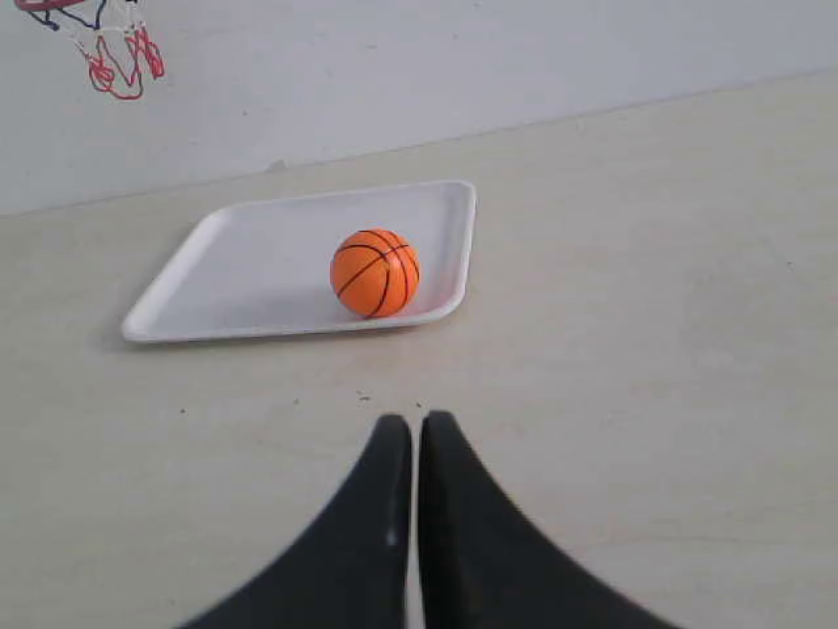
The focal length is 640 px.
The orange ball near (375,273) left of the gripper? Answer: yes
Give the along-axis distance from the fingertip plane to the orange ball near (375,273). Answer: Roughly 0.290 meters ahead of the tips.
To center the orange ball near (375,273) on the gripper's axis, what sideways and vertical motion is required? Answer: The gripper should go 0.025 meters to the left and 0.061 meters down.
